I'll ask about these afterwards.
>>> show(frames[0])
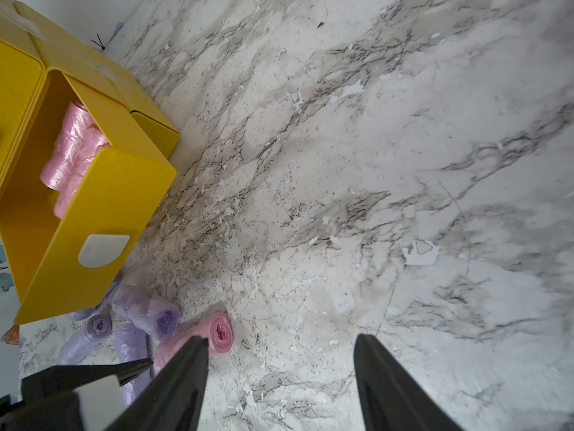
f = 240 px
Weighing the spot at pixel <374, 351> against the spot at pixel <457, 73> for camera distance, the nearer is the spot at pixel <374, 351>.
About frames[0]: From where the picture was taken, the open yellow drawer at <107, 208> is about 196 millimeters away.
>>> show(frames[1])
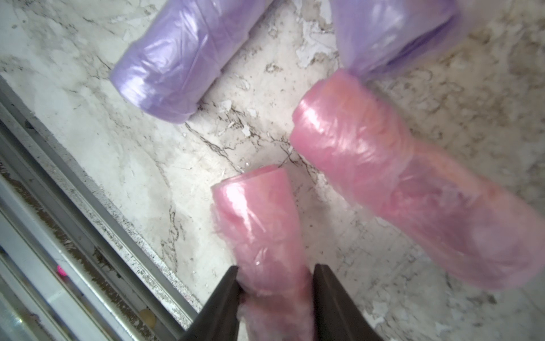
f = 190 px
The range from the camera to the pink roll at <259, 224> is 75 millimeters.
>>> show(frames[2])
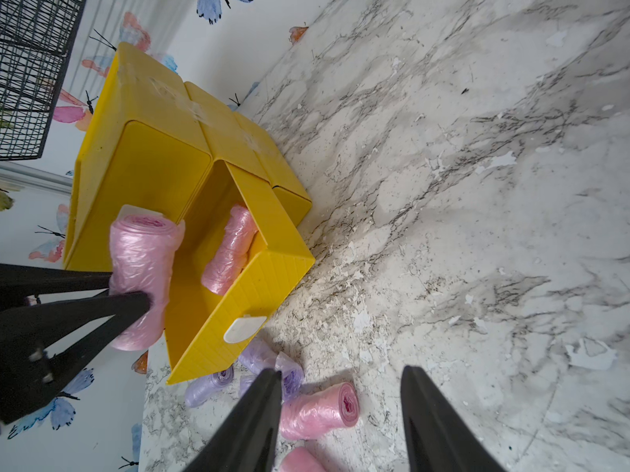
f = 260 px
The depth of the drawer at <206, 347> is 268 millimeters.
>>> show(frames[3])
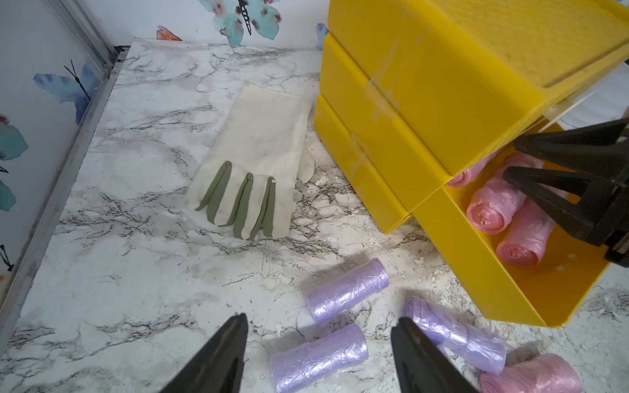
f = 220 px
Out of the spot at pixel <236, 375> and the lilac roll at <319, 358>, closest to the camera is the spot at pixel <236, 375>.
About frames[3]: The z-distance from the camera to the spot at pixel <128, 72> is 391 millimeters.
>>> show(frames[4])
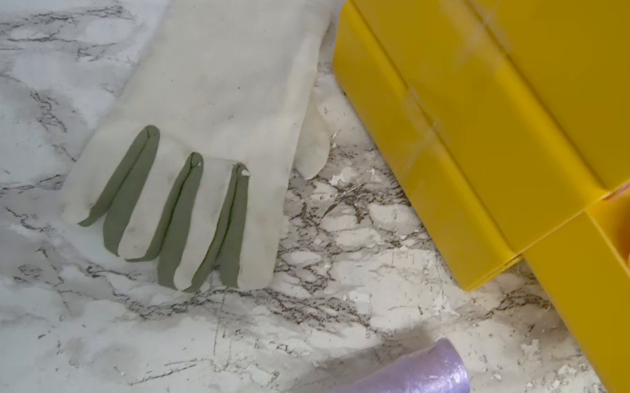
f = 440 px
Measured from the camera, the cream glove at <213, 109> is 343 millimeters away.
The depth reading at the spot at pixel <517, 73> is 193 millimeters.
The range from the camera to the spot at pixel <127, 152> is 318 millimeters.
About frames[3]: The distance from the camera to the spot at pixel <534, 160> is 242 millimeters.
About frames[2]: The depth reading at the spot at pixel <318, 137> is 407 millimeters.
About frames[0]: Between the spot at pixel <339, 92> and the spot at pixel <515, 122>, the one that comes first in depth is the spot at pixel <515, 122>.
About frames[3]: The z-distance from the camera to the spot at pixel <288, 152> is 336 millimeters.
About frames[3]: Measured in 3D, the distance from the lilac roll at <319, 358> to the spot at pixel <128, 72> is 524 millimeters.
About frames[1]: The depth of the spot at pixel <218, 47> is 87 millimeters.
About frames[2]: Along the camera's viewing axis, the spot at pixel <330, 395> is 273 millimeters out.
